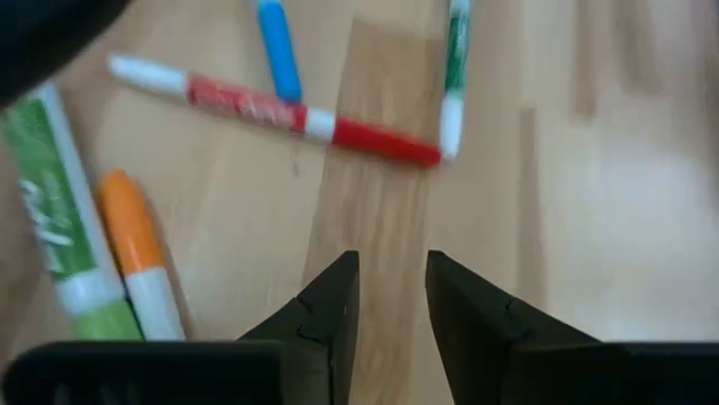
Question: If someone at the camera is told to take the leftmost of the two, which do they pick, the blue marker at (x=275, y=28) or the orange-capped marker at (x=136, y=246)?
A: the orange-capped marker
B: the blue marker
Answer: A

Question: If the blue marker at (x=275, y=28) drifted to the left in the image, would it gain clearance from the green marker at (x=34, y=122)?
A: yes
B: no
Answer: B

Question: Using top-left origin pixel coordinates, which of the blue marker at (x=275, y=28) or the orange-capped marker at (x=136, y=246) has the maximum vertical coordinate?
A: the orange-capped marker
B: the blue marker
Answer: A

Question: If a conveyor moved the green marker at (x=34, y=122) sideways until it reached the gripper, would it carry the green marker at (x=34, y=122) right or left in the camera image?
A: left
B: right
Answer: B

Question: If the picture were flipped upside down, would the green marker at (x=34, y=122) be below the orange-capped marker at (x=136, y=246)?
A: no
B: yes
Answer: B

